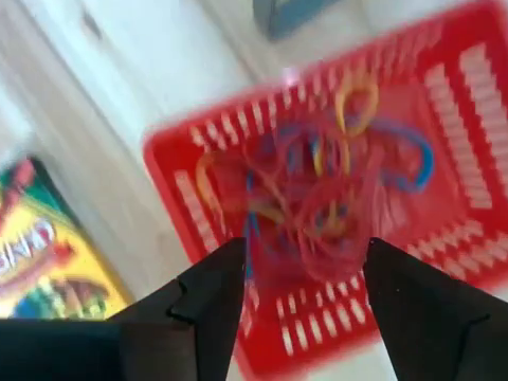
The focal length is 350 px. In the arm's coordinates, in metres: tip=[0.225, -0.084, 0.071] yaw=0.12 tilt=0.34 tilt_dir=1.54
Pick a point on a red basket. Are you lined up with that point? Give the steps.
Red basket: at (489, 223)
Where the gripper would land: (287, 225)
Gap right in the image ≈ 0.106 m
Gap up in the image ≈ 0.000 m
Image right, in the arm's axes = (cos(yaw), sin(yaw)) = (cos(0.12), sin(0.12)) = (0.993, 0.120)
Image up, in the arm's axes = (-sin(yaw), cos(yaw)) = (-0.120, 0.993)
Move = gap right * image right + gap up * image up = 0.106 * (0.993, 0.120) + 0.000 * (-0.120, 0.993) = (0.105, 0.013) m
Target = tip + move = (0.225, -0.084) + (0.105, 0.013) = (0.330, -0.071) m
Length of the move = sqrt(0.105^2 + 0.013^2) = 0.106 m
Lined up (within 0.02 m)? 0.106 >= 0.02, so no
